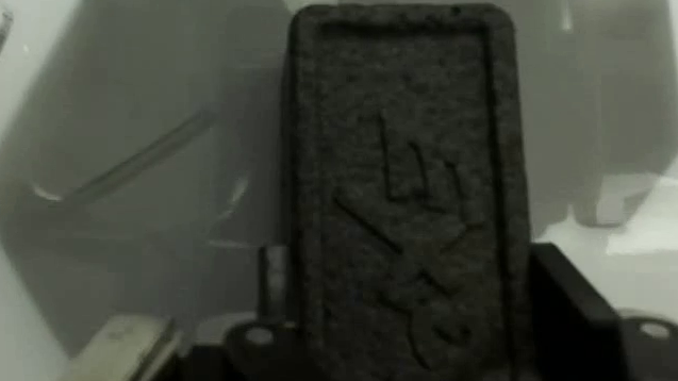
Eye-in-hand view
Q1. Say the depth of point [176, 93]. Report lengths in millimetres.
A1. 211 mm

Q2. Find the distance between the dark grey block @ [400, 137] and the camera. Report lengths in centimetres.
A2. 16.4 cm

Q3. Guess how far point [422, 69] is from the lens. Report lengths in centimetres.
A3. 17.0 cm

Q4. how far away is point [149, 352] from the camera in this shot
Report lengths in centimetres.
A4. 11.3 cm

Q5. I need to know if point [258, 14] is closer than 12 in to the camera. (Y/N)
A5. Y

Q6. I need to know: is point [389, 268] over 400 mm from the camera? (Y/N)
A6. N

